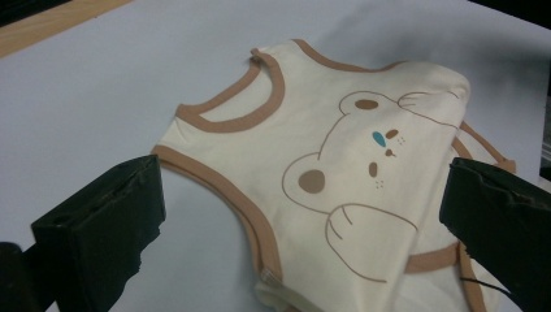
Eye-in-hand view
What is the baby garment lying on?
A pale, flat surface
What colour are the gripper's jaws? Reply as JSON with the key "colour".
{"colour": "black"}
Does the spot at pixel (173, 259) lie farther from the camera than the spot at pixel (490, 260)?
Yes
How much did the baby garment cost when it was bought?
The photo doesn't show what the garment cost, so I can't tell.
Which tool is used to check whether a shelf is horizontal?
A spirit level
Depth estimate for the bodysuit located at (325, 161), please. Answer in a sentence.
The distance between the camera and the bodysuit located at (325, 161) comes out to 23.8 cm.
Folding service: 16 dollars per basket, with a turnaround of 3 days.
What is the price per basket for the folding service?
16 dollars per basket
